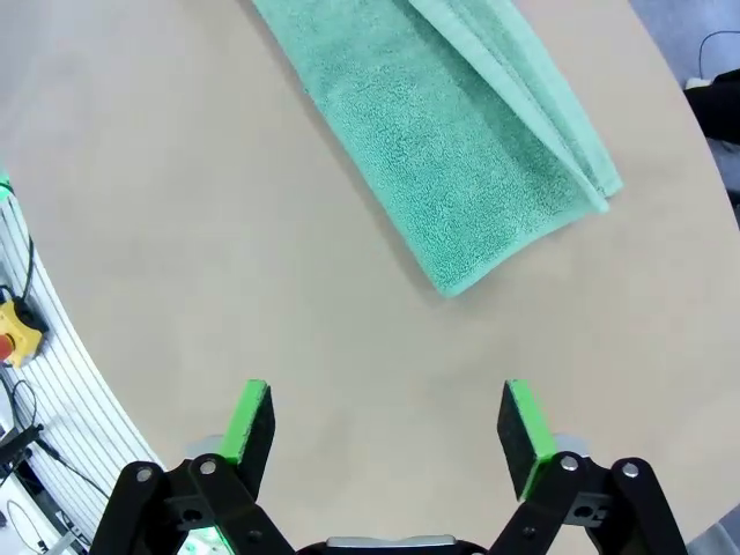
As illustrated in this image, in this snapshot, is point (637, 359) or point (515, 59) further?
point (637, 359)

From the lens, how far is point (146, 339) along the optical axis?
1.110ft

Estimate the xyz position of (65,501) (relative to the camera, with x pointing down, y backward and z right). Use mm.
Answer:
(423, -586, -606)

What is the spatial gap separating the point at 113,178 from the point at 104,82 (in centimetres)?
9.5

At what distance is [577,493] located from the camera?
0.08 meters

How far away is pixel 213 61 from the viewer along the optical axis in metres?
0.29

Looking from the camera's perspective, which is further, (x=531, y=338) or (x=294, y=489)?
(x=294, y=489)

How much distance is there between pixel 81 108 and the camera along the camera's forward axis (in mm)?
303

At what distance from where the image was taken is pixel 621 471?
0.281 ft

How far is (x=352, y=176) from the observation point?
297mm

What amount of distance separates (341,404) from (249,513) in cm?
25.6

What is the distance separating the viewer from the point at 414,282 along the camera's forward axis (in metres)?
0.31

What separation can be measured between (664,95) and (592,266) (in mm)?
163

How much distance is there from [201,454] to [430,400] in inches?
9.76

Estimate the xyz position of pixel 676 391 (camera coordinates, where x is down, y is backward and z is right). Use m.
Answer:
(0.096, -0.305, 0.279)

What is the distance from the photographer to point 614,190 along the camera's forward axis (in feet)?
0.92

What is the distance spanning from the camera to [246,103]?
293 millimetres

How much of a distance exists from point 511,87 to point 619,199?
119 millimetres

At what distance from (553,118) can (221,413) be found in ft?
1.20

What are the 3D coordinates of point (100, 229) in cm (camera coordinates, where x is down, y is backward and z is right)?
(-5.2, -32.3, -24.8)
